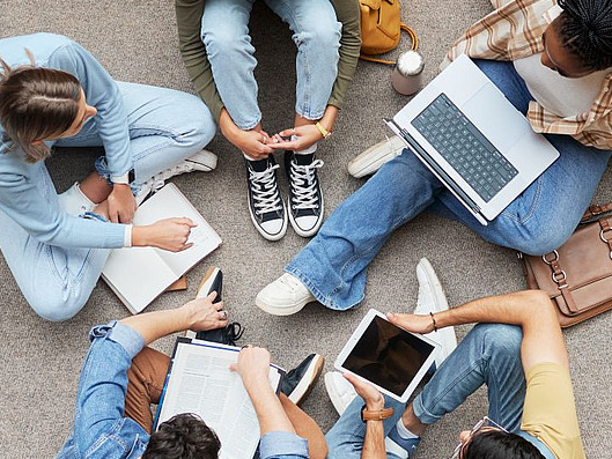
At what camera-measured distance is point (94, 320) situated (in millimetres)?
2436

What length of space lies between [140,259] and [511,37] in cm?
117

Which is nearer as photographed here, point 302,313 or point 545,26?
point 545,26

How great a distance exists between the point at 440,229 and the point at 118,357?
1011mm

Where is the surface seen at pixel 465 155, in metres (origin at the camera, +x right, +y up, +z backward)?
(0.42, 0.19, -2.25)

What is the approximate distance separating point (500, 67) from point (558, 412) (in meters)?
0.94

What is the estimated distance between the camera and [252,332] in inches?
96.0

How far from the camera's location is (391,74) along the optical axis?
254 centimetres

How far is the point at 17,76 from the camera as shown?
1.85m

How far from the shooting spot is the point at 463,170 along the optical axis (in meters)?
2.25

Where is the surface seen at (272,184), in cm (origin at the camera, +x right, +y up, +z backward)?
(-10, 13, -244)

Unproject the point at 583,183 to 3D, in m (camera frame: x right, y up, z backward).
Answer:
(0.75, 0.12, -2.29)

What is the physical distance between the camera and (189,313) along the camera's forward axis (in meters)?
2.17

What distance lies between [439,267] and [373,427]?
59 cm

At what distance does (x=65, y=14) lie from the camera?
257cm

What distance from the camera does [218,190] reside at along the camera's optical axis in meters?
2.50

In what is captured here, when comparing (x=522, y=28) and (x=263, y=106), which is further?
(x=263, y=106)

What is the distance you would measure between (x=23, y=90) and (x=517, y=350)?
1269 millimetres

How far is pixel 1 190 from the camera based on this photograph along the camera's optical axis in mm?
1990

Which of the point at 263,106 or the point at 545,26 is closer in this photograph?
the point at 545,26

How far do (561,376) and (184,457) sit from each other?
0.84 m
